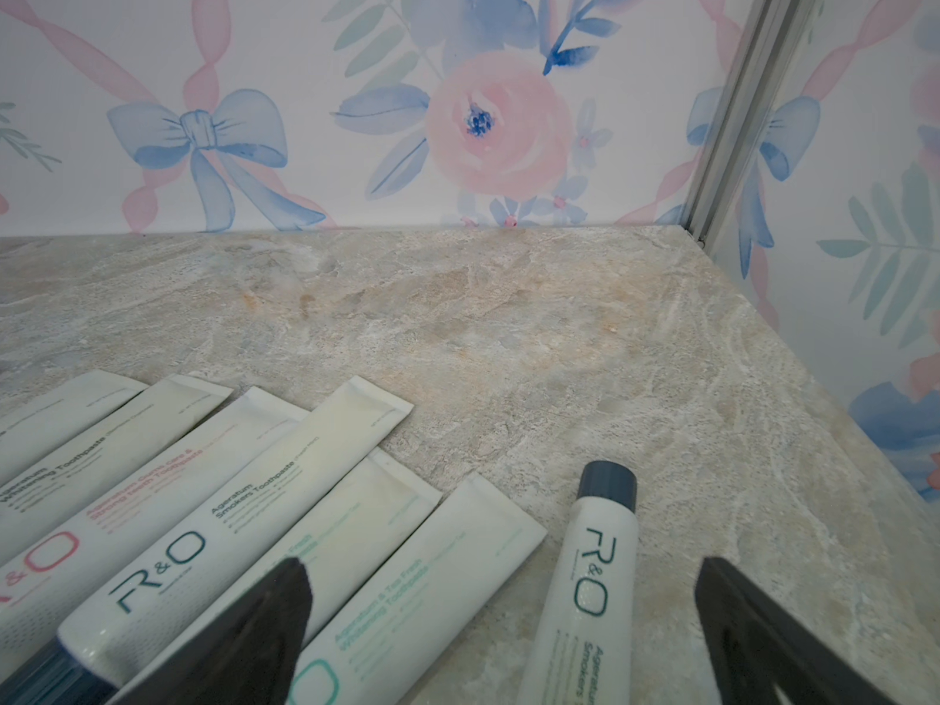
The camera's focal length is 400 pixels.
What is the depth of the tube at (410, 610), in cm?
15.4
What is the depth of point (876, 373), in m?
0.30
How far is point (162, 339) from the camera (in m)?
0.28
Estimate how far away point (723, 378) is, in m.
0.28
